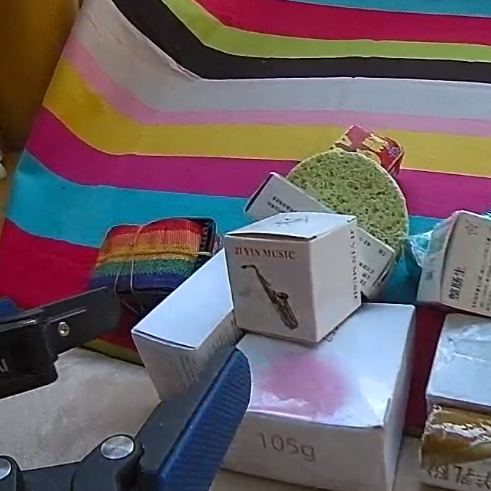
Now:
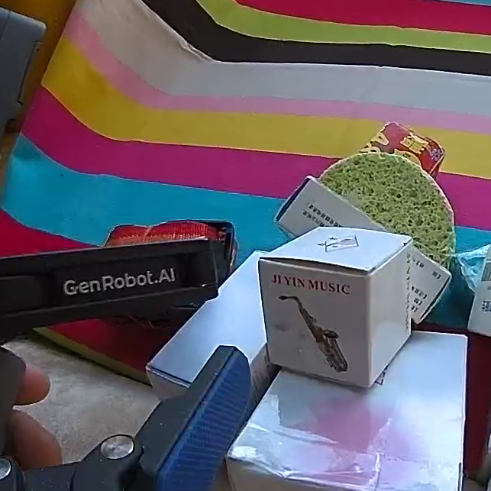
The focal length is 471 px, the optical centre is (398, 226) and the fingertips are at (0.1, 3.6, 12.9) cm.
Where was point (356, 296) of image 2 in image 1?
[300, 260]
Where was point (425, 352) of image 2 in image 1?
[374, 318]
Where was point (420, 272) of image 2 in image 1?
[366, 249]
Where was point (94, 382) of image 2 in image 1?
[89, 363]
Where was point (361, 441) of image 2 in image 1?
[309, 386]
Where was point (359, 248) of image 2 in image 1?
[307, 223]
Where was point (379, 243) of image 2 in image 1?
[326, 220]
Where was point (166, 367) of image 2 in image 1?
[150, 330]
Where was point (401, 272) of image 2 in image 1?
[345, 245]
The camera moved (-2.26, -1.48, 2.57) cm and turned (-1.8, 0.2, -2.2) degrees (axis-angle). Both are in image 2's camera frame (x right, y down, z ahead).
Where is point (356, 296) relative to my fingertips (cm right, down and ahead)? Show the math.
Match in image 1: (300, 260)
Lens distortion: small
Without the rotation = (300, 260) rotated by (1.8, -0.2, 2.2) degrees = (297, 241)
Shift in x = 297 - 356 = -59 px
Pixels from centre = 297 - 398 = -101 px
Depth = (focal length * move right - pixels from centre * move ahead) / shift = (471 * (-2.26) - (-101) * 2.57) / (-59) = (-1064.46 - (-259.57)) / (-59) = -804.89 / (-59) = 13.6 cm
Right of the camera = (x - centre x) * depth / focal length = (356 - 398) * 13.6 / 471 = -1.2 cm
Down from the camera = (y - centre y) * depth / focal length = (296 - 226) * 13.6 / 471 = 2.0 cm
From the fingertips = (right, down, depth) - fingertips = (-1.2, 2.0, 13.6) - (0.1, 3.6, 12.9) = (-1.3, -1.6, 0.7) cm
Between the fingers? maybe
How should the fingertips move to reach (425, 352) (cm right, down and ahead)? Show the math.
Match in image 1: (374, 318)
Lens distortion: small
Without the rotation = (374, 318) rotated by (1.8, -0.2, 2.2) degrees = (369, 302)
Shift in x = 369 - 425 = -56 px
Pixels from centre = 369 - 398 = -29 px
Depth = (focal length * move right - pixels from centre * move ahead) / shift = (471 * (-2.26) - (-29) * 2.57) / (-56) = (-1064.46 - (-74.53)) / (-56) = -989.93 / (-56) = 17.7 cm
Right of the camera = (x - centre x) * depth / focal length = (425 - 398) * 17.7 / 471 = 1.0 cm
Down from the camera = (y - centre y) * depth / focal length = (352 - 226) * 17.7 / 471 = 4.7 cm
From the fingertips = (right, down, depth) - fingertips = (1.0, 4.7, 17.7) - (0.1, 3.6, 12.9) = (0.9, 1.1, 4.8) cm
Between the fingers? no
